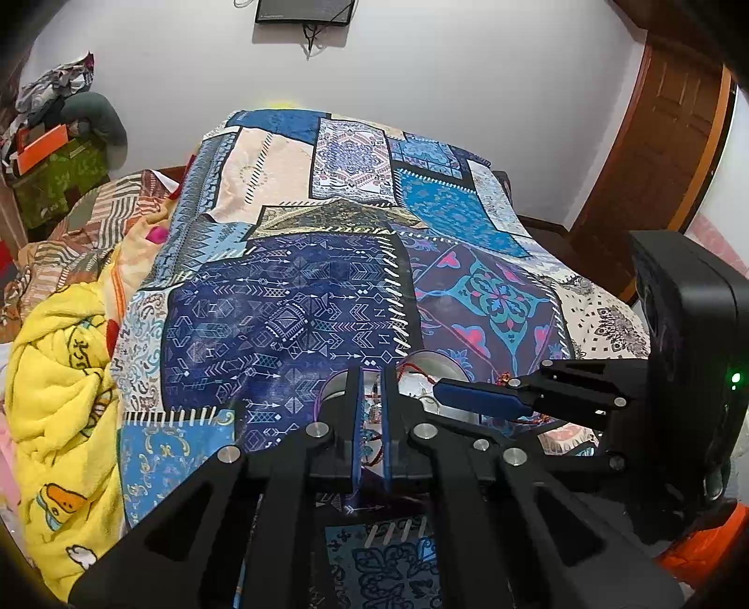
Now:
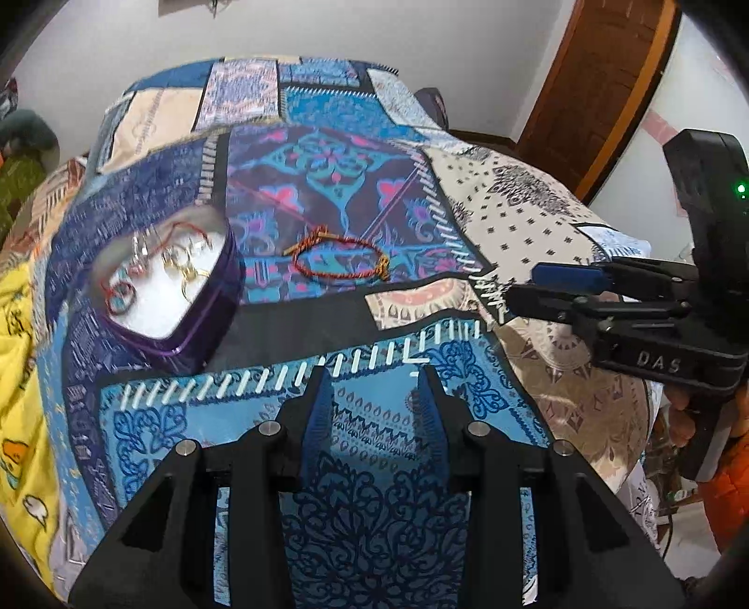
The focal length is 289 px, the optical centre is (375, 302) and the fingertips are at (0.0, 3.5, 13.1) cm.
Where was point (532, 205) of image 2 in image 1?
[628, 352]
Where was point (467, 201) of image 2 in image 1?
[583, 343]
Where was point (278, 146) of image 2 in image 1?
[458, 277]
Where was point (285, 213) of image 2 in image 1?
[476, 356]
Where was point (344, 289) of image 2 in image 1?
[525, 429]
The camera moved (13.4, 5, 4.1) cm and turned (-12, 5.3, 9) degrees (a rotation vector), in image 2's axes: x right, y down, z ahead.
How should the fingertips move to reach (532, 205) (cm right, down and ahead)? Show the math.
Match in image 1: (628, 352)
Lens distortion: too large to triangulate
Depth by eye ≈ 23.0 cm
Right of the camera ≈ 14.7 cm
Down from the camera ≈ -9.0 cm
From the fingertips = (right, down, depth) − fingertips = (14.7, -9.0, 23.0) − (0.0, 3.5, 13.1) = (14.7, -12.5, 9.9) cm
Is that point where the fingertips would close? no
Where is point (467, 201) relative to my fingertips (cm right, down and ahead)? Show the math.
Match in image 1: (583, 343)
Lens distortion: too large to triangulate
Depth by eye ≈ 26.1 cm
Right of the camera ≈ 9.0 cm
Down from the camera ≈ -9.9 cm
From the fingertips = (right, down, depth) − fingertips = (9.0, -9.9, 26.1) − (0.0, 3.5, 13.1) = (9.0, -13.4, 13.0) cm
Is that point where the fingertips would close? no
